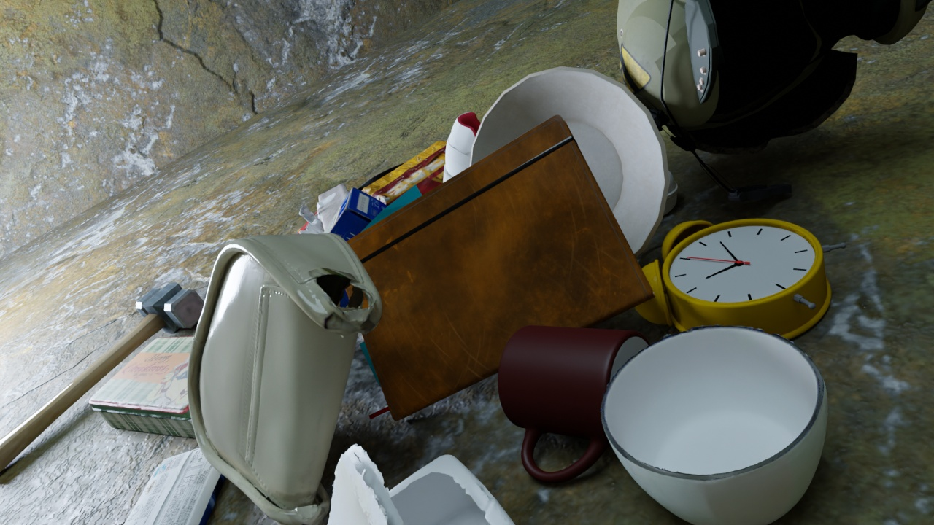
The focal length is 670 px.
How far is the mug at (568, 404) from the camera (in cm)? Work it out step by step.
Edge pixels: (560, 326), (560, 483)
Actual span across the view ≈ 10.5 cm
Span in pixels = 483 − 326 = 157 px
Depth = focal length × actual span / span in pixels = 670 × 10.5 / 157 = 44.8 cm
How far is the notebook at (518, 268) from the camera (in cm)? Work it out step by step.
Edge pixels: (364, 344), (616, 219)
Actual span across the view ≈ 23.0 cm
Span in pixels = √((616 − 364)² + (344 − 219)²) = 281 px
Depth = focal length × actual span / span in pixels = 670 × 23.0 / 281 = 54.8 cm
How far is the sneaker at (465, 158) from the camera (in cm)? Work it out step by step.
Edge pixels: (445, 145), (677, 185)
Actual span across the view ≈ 23.3 cm
Span in pixels = √((677 − 445)² + (185 − 145)²) = 235 px
Depth = focal length × actual span / span in pixels = 670 × 23.3 / 235 = 66.4 cm
